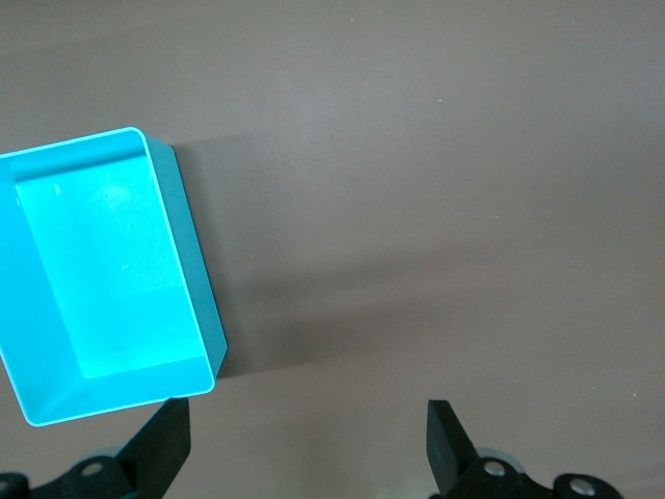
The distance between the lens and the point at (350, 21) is 20 in.
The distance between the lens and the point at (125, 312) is 22 in.
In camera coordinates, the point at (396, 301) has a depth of 23 in.
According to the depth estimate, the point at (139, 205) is 21 in from the camera.
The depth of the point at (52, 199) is 21 in.
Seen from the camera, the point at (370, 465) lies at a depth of 25 in.
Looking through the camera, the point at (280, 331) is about 23 in away.
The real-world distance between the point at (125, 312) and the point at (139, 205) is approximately 6 in.
